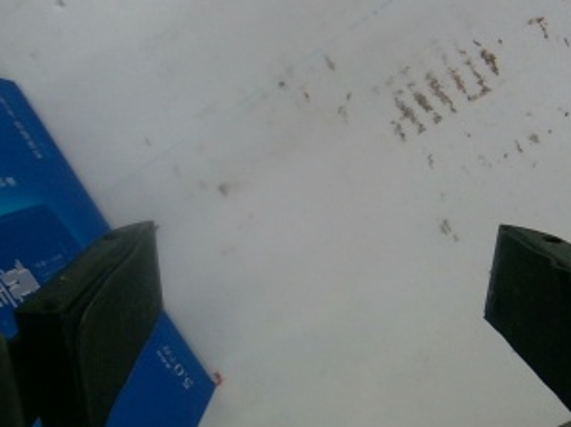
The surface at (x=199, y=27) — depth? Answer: 25.2 centimeters
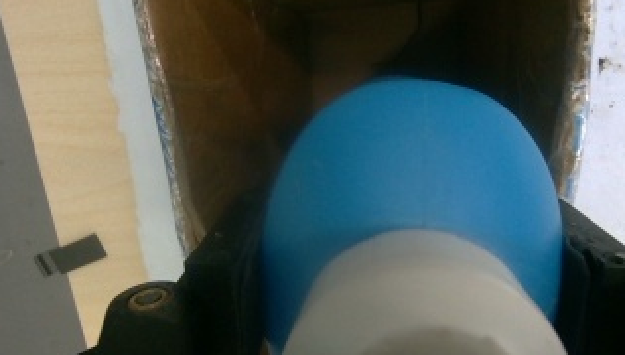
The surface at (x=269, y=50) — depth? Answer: 18.2 centimeters
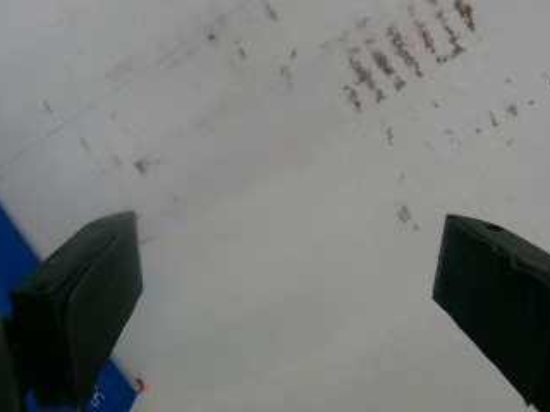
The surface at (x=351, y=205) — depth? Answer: 20.4 centimeters
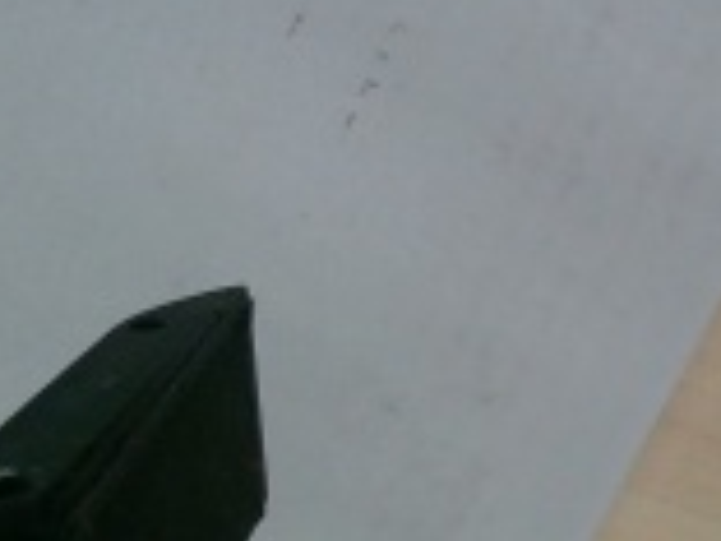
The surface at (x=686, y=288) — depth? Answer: 27.3 centimeters
